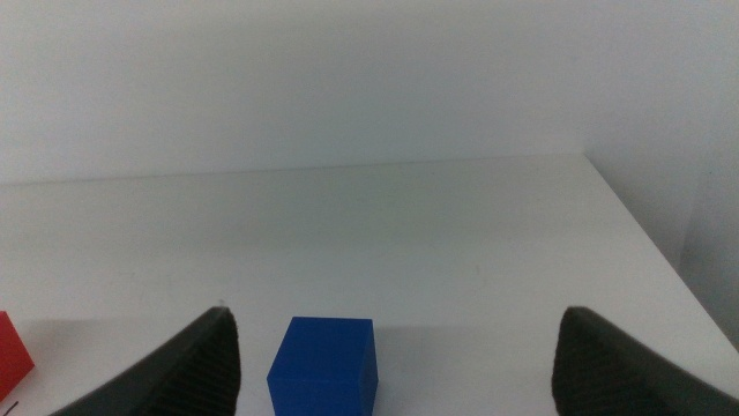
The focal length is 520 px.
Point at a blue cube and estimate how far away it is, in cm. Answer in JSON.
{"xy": [321, 379], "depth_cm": 27.4}
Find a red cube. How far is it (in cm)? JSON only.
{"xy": [16, 364], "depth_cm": 35.3}
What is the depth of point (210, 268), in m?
0.464
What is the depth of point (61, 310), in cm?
42.7
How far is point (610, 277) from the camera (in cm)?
40.6
